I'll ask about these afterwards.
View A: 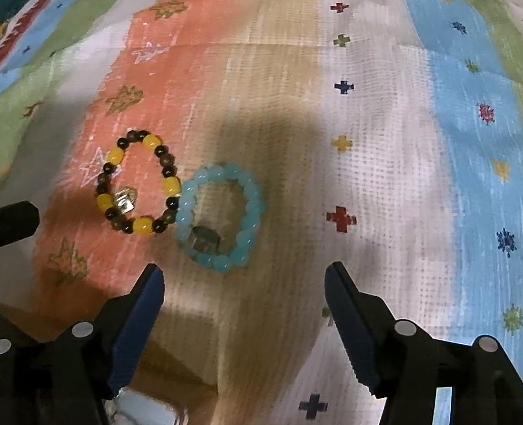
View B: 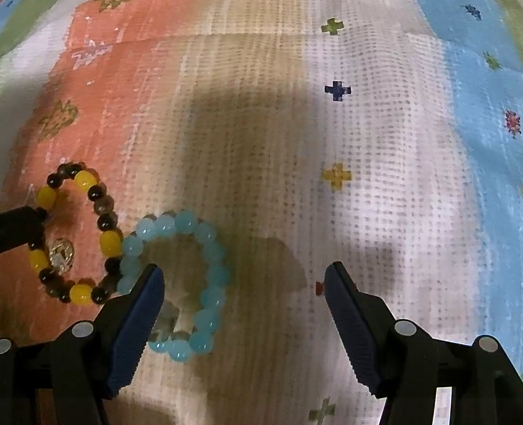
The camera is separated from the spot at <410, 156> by 15.2 cm.
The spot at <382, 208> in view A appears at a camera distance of 19.0 cm.
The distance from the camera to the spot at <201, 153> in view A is 21.5 cm.
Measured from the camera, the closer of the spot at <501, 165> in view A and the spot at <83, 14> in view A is the spot at <501, 165> in view A.
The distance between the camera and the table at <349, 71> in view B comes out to 17.0 cm.
